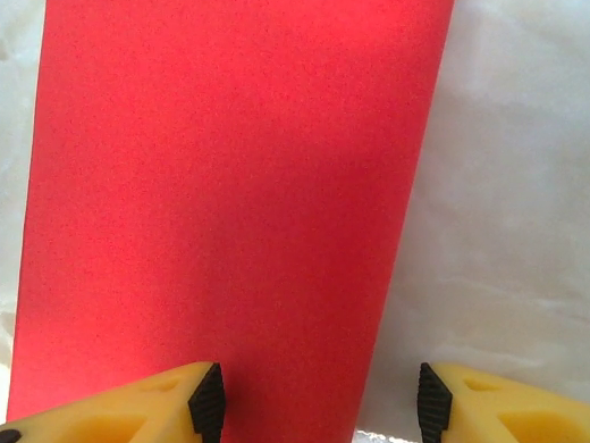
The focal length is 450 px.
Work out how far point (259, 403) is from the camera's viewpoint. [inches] Around 4.0 inches
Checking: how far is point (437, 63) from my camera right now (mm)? Around 84 millimetres
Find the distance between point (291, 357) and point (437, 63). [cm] Around 6.7 centimetres
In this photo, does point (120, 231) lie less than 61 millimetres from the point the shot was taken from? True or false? False
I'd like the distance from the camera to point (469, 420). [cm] Around 6.5 centimetres
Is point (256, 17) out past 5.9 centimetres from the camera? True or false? True
